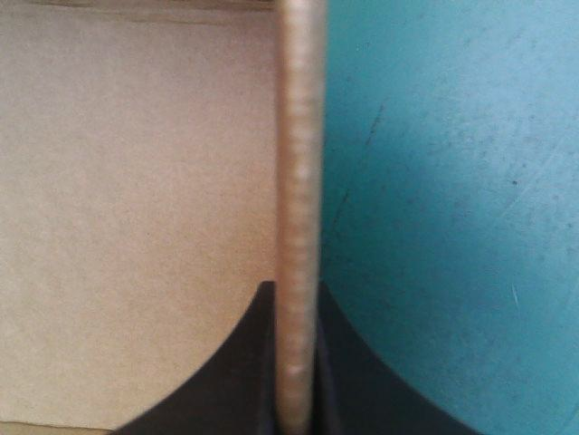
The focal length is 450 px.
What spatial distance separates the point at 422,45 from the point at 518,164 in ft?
0.276

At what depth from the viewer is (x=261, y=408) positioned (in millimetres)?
66

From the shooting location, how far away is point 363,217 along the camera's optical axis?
25.9 centimetres

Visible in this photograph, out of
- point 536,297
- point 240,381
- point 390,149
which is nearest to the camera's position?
point 240,381

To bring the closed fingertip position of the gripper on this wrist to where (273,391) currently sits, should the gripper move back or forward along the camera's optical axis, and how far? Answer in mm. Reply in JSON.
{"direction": "back", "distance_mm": 49}

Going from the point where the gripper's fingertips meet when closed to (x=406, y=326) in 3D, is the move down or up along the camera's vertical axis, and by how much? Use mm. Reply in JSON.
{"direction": "down", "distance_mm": 39}

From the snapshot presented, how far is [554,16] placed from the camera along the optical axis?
22.7 cm

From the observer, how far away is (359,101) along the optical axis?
266 millimetres

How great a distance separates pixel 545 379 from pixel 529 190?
3.59 inches

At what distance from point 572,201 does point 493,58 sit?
3.26 inches

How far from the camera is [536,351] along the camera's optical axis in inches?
8.62

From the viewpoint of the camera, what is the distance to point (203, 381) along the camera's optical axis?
73mm

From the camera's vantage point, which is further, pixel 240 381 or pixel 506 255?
pixel 506 255

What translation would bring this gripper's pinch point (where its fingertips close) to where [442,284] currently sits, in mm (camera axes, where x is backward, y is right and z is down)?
(-117, 81, 14)

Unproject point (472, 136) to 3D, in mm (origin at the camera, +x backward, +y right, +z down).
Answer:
(-238, 98, -32)

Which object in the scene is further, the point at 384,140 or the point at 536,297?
the point at 384,140

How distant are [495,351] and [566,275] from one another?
51 millimetres

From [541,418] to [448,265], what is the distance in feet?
0.269

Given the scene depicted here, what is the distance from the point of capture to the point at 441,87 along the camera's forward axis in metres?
0.247

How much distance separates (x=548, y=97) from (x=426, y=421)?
212 mm

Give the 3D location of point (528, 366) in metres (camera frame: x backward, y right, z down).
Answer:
(-0.220, 0.117, 0.083)

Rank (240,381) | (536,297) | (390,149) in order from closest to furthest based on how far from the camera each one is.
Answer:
(240,381) < (536,297) < (390,149)

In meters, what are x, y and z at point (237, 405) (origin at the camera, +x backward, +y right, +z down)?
(-0.066, -0.007, 0.030)

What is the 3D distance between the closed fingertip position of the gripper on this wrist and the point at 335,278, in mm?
145

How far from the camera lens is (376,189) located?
0.845 feet

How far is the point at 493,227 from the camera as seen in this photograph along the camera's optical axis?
0.758ft
